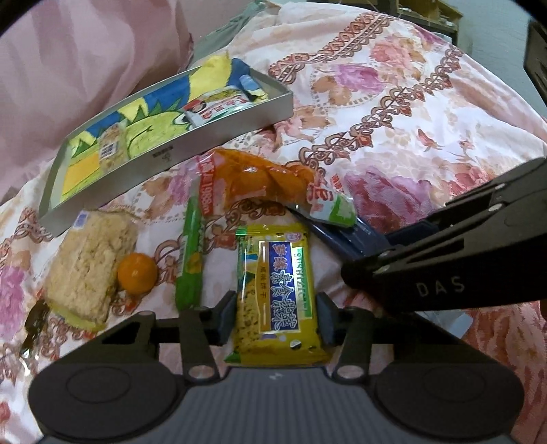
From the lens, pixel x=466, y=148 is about 0.243 m away.
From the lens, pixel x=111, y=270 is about 0.172 m away.
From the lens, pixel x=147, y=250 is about 0.201 m away.
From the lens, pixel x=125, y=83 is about 0.438 m away.
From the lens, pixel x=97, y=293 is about 0.159 m away.
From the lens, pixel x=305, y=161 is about 0.247 m away.
